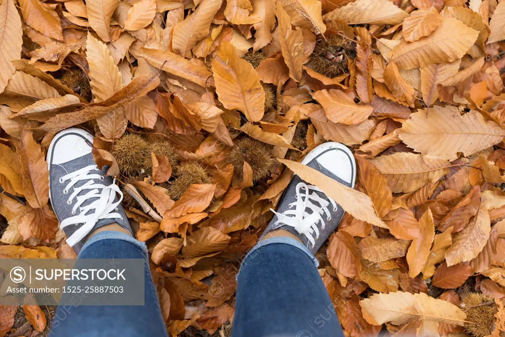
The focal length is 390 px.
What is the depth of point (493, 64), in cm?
67.4
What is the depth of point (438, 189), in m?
0.668
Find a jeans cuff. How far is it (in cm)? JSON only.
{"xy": [278, 241], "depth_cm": 56.8}
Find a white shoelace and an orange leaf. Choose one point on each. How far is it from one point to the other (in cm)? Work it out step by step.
White shoelace: at (93, 206), depth: about 62.3 cm
Orange leaf: at (237, 83), depth: about 58.2 cm
Difference across the image: about 29.4 cm
Depth difference = 62.3 - 58.2 = 4.1 cm
Straight-line distance = sqrt(difference across the image^2 + depth difference^2) = sqrt(29.4^2 + 4.1^2) = 29.7 cm
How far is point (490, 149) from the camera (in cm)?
67.3
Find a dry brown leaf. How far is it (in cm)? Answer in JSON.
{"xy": [338, 192], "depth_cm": 58.0}
